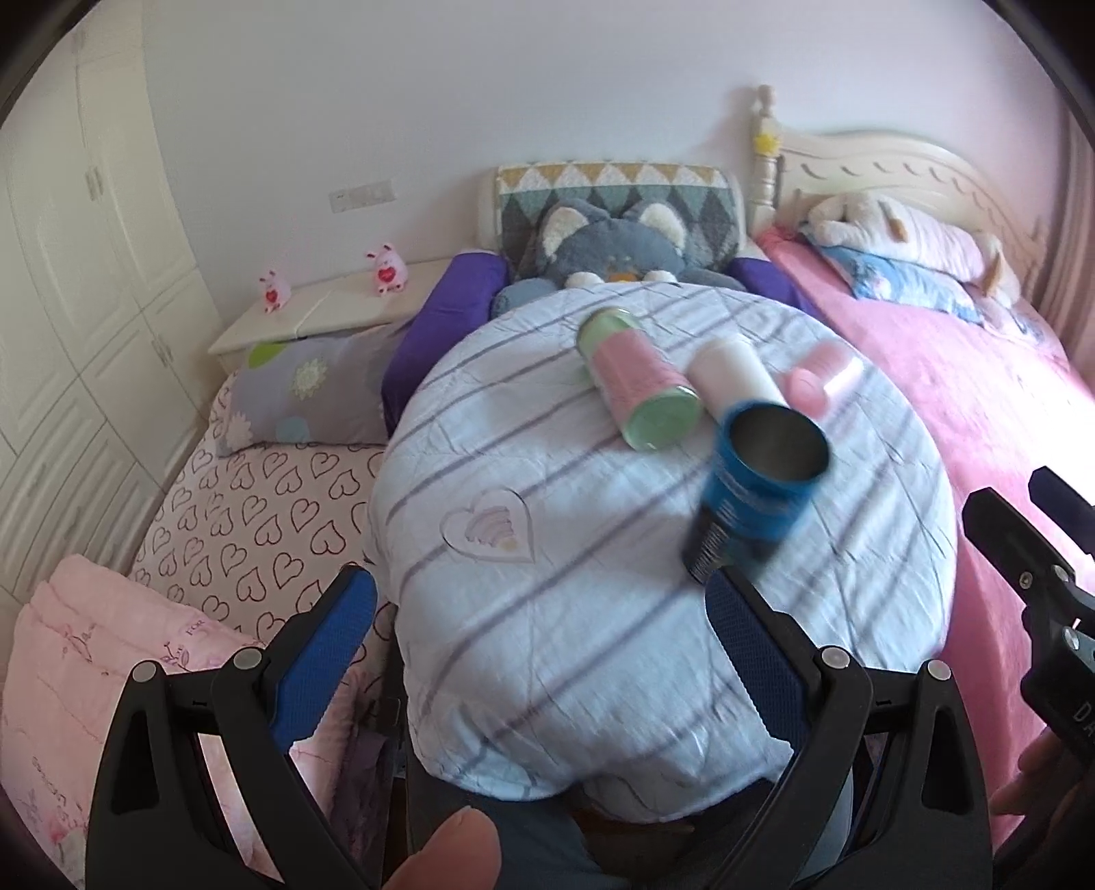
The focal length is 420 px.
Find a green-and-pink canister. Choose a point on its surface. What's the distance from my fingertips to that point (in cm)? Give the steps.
Where the fingertips would meet: pixel (537, 560), depth ~ 13.1 cm
Green-and-pink canister: pixel (655, 406), depth ~ 30.5 cm
Ahead = object depth - fingertip depth = 30.5 - 13.1 = 17.4 cm
Right of the fingertips ~ 8.8 cm
Down from the fingertips ~ -6.8 cm
Straight-line distance = sqrt(ahead**2 + right**2 + down**2) = sqrt(17.4**2 + 8.8**2 + (-6.8)**2) = 20.7 cm
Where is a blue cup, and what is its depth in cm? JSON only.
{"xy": [773, 455], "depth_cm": 21.0}
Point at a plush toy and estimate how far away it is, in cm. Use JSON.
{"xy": [389, 267], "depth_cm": 117.1}
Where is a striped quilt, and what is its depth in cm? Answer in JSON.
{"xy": [564, 656], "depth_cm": 23.0}
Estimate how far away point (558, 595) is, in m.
0.26
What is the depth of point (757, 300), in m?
0.50
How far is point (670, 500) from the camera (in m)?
0.30
